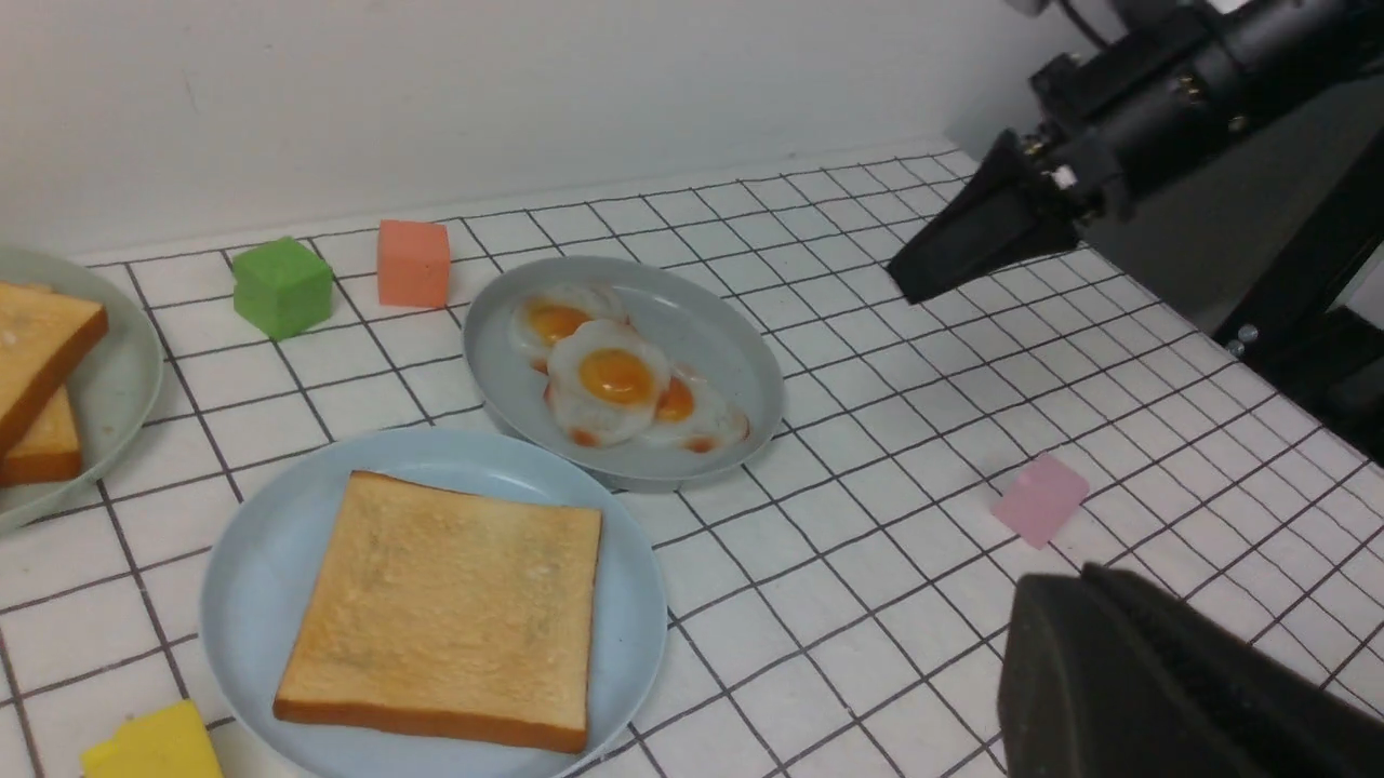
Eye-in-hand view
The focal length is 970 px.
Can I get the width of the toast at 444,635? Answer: 11.7 cm
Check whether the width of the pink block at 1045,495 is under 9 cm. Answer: yes
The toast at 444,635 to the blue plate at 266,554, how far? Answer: 9.4 cm
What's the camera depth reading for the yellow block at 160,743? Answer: 32.9 cm
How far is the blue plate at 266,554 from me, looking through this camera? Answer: 43.4 cm
